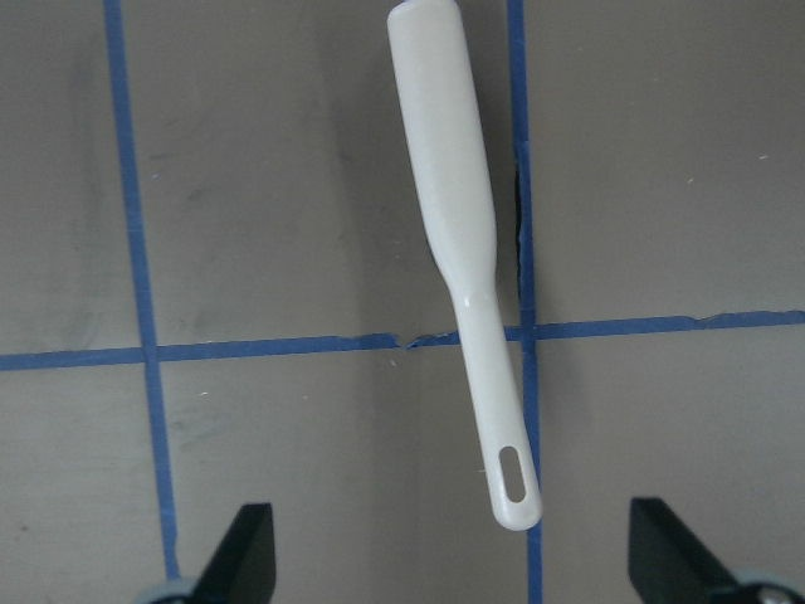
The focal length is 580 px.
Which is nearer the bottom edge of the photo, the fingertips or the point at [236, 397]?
The fingertips are nearer the bottom of the photo than the point at [236, 397].

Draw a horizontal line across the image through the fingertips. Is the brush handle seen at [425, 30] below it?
No.

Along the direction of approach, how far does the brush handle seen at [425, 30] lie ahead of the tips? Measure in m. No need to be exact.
I'd say 0.15 metres.

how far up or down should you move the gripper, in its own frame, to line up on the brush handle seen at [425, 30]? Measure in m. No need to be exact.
It's 0.18 metres up in the gripper's frame.

